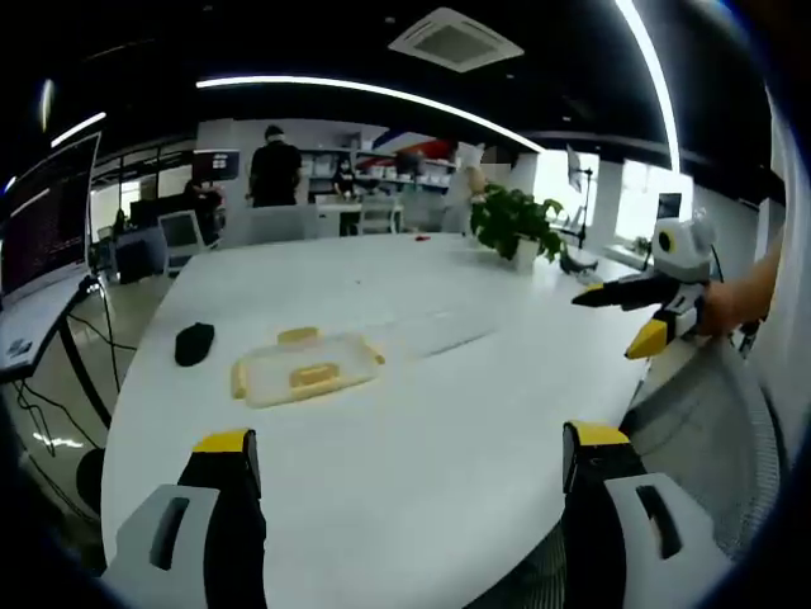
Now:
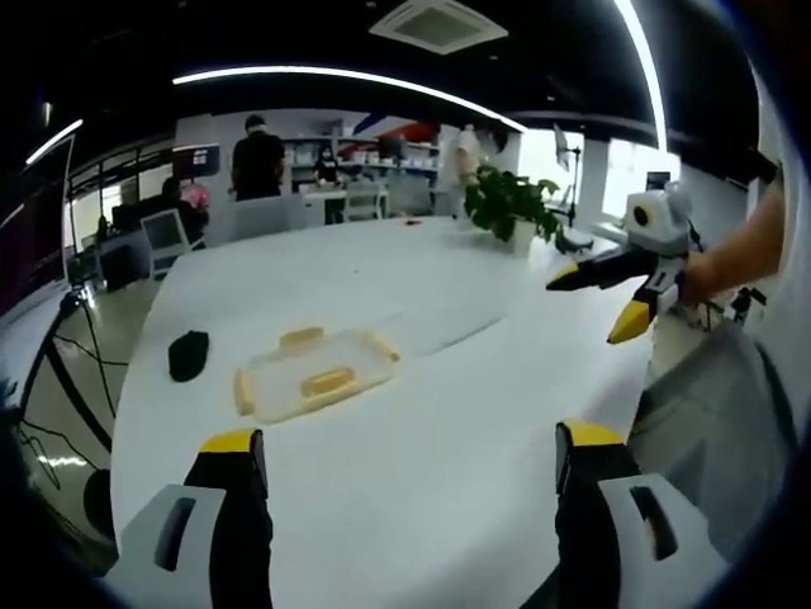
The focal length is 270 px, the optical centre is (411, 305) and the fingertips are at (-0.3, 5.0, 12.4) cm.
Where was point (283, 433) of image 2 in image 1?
[273, 417]
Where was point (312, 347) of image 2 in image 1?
[306, 345]
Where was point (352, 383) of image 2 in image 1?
[337, 379]
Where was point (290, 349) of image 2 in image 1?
[286, 345]
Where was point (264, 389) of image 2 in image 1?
[258, 377]
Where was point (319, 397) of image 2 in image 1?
[307, 388]
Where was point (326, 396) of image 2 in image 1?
[313, 387]
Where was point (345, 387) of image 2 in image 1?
[330, 381]
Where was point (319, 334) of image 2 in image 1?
[314, 334]
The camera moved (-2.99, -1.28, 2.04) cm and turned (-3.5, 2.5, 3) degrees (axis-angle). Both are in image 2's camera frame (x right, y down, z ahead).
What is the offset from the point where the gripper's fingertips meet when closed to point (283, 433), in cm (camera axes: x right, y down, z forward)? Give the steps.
In image 1: (273, 417)
Lens distortion: large, but it has little effect on this depth
Corrected for the turn = (273, 417) rotated by (3.5, -2.5, -3) degrees = (267, 408)
Parallax in y = 408 - 433 = -25 px
Pixels from centre = 408 - 305 = 103 px
Depth = (focal length * move down - pixels from centre * move ahead) / parallax = (270 * (-1.28) - 103 * 2.04) / (-25) = (-345.6 - 210.12) / (-25) = -555.72 / (-25) = 22.2 cm
Right of the camera ≈ -12.6 cm
Down from the camera ≈ 12.5 cm
From the fingertips = (right, down, depth) - fingertips = (-12.6, 12.5, 22.2) - (-0.3, 5.0, 12.4) = (-12.3, 7.5, 9.8) cm
Would closing now pinch that exact spot? no
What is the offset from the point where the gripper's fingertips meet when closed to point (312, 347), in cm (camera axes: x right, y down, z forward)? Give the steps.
In image 1: (306, 345)
Lens distortion: small
Corrected for the turn = (306, 345) rotated by (3.5, -2.5, -3) degrees = (295, 335)
Parallax in x = 295 - 312 = -17 px
Pixels from centre = 295 - 411 = -116 px
Depth = (focal length * move right - pixels from centre * move ahead) / parallax = (270 * (-2.99) - (-116) * 2.04) / (-17) = (-807.3 - (-236.64)) / (-17) = -570.66 / (-17) = 33.6 cm
Right of the camera ≈ -13.0 cm
Down from the camera ≈ 5.4 cm
From the fingertips = (right, down, depth) - fingertips = (-13.0, 5.4, 33.6) - (-0.3, 5.0, 12.4) = (-12.7, 0.4, 21.2) cm
Would closing now pinch that exact spot? no
